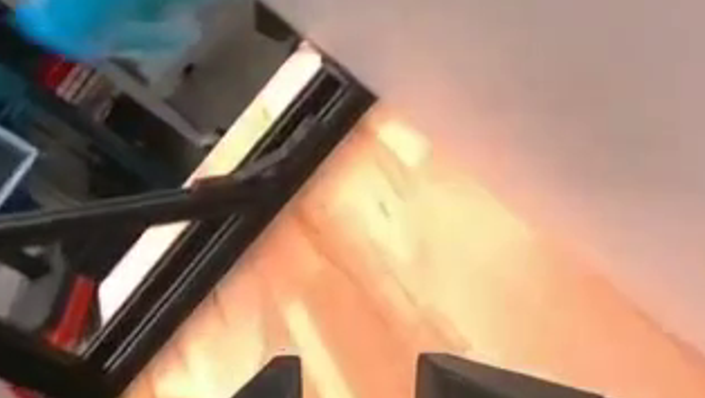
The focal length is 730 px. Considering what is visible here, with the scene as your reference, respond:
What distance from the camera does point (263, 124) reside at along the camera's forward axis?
67.3cm

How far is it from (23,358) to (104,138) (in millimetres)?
2007

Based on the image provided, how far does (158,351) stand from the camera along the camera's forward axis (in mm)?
594

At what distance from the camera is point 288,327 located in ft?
1.59

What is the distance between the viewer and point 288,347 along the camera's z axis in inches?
18.68

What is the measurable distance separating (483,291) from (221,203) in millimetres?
250

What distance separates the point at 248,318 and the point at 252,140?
20.1 cm

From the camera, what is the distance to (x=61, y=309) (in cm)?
213.6

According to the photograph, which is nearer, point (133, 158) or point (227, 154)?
point (227, 154)

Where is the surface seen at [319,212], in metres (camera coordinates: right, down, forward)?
(-0.025, 0.011, 0.538)

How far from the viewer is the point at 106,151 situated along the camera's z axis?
2460mm

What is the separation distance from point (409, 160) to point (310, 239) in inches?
3.62

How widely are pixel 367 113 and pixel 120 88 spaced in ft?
6.68

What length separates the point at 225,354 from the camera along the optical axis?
522 mm

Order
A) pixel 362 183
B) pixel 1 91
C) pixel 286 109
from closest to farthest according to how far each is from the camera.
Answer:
pixel 362 183
pixel 286 109
pixel 1 91

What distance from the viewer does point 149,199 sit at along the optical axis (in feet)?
1.80

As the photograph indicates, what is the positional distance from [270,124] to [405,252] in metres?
0.22

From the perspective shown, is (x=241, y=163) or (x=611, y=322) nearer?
(x=611, y=322)

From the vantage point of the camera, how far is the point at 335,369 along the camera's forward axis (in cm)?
43.1

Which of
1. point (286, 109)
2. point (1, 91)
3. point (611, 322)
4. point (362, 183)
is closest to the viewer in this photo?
point (611, 322)

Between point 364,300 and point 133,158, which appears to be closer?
point 364,300

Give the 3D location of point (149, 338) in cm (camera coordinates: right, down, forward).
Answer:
(-17.1, 11.7, 59.3)

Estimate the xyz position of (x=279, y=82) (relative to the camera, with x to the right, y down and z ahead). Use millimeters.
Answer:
(-71, -111, 704)
